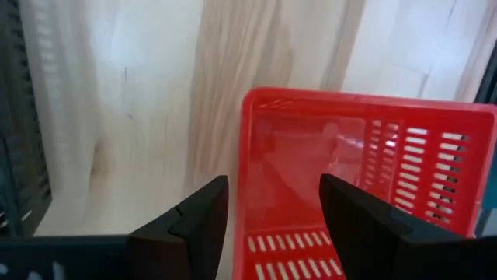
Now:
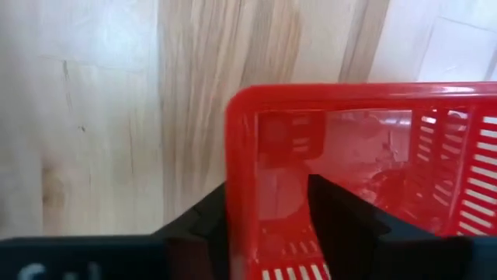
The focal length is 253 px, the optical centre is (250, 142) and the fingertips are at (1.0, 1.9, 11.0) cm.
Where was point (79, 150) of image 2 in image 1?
[125, 134]
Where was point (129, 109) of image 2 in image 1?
[167, 106]
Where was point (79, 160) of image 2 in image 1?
[124, 141]
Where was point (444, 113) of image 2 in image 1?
[385, 124]
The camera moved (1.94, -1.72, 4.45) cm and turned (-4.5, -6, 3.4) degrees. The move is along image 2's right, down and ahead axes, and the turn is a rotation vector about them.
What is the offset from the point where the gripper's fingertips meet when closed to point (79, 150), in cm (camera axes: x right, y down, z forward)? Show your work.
Same point in image 1: (125, 134)
Lens distortion: small
Without the rotation = (125, 134) rotated by (4.5, 6, -3.4) degrees = (155, 121)
Parallax in x = 155 - 79 = 76 px
Pixels from centre = 155 - 250 = -95 px
Depth = (focal length × move right - pixels from centre × move ahead) / parallax = (253 × 1.94 - (-95) × 4.45) / 76 = (490.82 - (-422.75)) / 76 = 913.57 / 76 = 12.0 cm
Right of the camera = (x - centre x) × depth / focal length = (79 - 250) × 12.0 / 253 = -8.1 cm
Down from the camera = (y - centre y) × depth / focal length = (150 - 142) × 12.0 / 253 = 0.4 cm
From the fingertips = (right, down, depth) - fingertips = (-8.1, 0.4, 12.0) - (1.0, 1.9, 11.0) = (-9.1, -1.5, 1.0) cm
If I closed now, would that point be between the fingertips? no
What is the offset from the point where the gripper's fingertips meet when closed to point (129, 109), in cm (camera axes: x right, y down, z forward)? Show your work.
Same point in image 1: (167, 106)
Lens distortion: small
Without the rotation = (167, 106) rotated by (4.5, 6, -3.4) degrees = (192, 91)
Parallax in x = 192 - 129 = 63 px
Pixels from centre = 192 - 250 = -58 px
Depth = (focal length × move right - pixels from centre × move ahead) / parallax = (253 × 1.94 - (-58) × 4.45) / 63 = (490.82 - (-258.1)) / 63 = 748.92 / 63 = 11.9 cm
Right of the camera = (x - centre x) × depth / focal length = (129 - 250) × 11.9 / 253 = -5.7 cm
Down from the camera = (y - centre y) × depth / focal length = (109 - 142) × 11.9 / 253 = -1.6 cm
From the fingertips = (right, down, depth) - fingertips = (-5.7, -1.6, 11.9) - (1.0, 1.9, 11.0) = (-6.7, -3.5, 0.9) cm
If I closed now, would that point be between the fingertips? no
